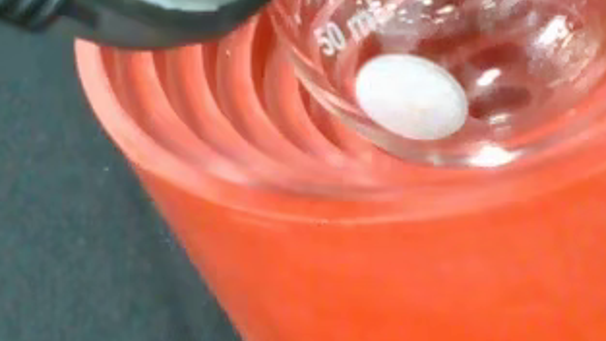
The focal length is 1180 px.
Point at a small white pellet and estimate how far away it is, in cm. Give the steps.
Pixel: (411, 95)
Opposite edges: (359, 70), (463, 122)
Apparent span = √((463 − 359)² + (122 − 70)²) = 116 px
Physical span ≈ 1.4 cm
Depth = focal length × physical span / apparent span = 1180 × 1.4 / 116 = 14.2 cm
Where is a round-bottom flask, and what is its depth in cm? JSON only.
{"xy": [492, 6], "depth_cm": 14.0}
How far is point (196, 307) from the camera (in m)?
0.18
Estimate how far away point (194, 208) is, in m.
0.13
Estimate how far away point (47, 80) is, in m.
0.23
